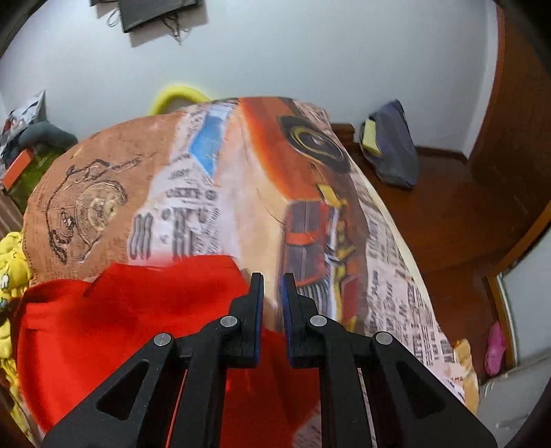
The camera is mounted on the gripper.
Prompt: Please compute the straight-line distance between the spot at (442, 190) and the spot at (125, 212). [centimetres] Answer in a sentence.
Response: The distance is about 149.4 cm.

Prompt: Estimate depth: the spot at (339, 213). [centimetres] Tell me briefly.
Response: Looks like 27.7 cm.

Prompt: How far off is the spot at (218, 54) from the spot at (120, 246), in centimetres? Tell me briefly.
Response: Estimated: 96.1 cm.

Prompt: How far does the spot at (326, 300) lie from the point of view of this shot, in centimetres? Tell me briefly.
Response: 21.0 cm from the camera.

Prompt: Camera-to-spot at (120, 246) range, in centimetres? Answer in a sentence.
Response: The depth is 21.9 cm.

